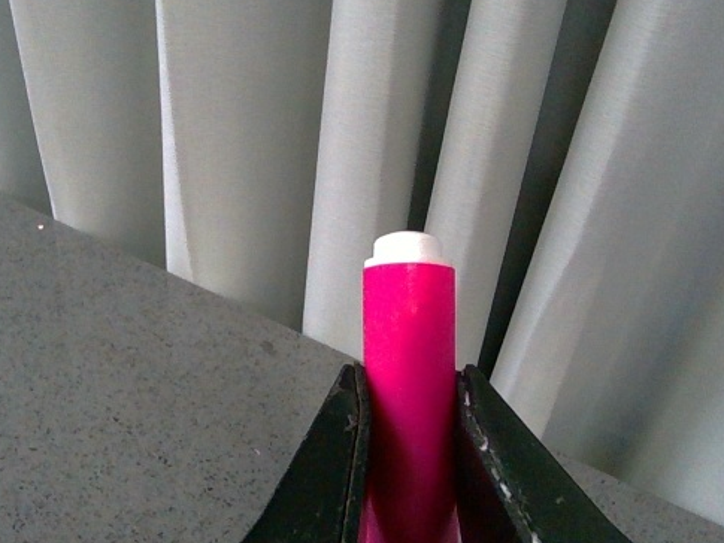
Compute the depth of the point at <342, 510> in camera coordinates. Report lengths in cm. It's roughly 6.7 cm from the lens.
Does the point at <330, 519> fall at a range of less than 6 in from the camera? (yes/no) yes
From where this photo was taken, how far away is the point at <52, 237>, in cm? About 47.3 cm.
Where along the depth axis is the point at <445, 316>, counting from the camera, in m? Approximately 0.093 m.
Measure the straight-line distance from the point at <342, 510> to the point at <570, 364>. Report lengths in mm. It comes to 297 mm.
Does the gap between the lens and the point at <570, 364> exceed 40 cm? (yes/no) no
